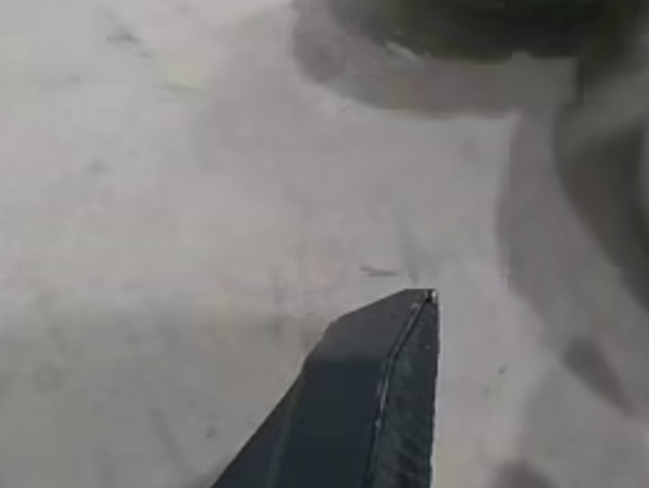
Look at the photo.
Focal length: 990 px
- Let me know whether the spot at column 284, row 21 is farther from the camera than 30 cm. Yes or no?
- no
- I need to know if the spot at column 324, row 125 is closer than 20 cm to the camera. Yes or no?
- yes
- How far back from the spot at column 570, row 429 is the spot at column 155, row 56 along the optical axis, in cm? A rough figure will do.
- approx. 6 cm
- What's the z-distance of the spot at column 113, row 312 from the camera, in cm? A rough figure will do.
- approx. 14 cm
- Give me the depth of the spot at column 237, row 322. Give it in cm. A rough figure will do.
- approx. 13 cm
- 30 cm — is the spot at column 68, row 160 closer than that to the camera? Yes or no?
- yes
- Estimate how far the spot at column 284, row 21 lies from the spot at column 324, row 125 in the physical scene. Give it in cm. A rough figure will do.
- approx. 3 cm
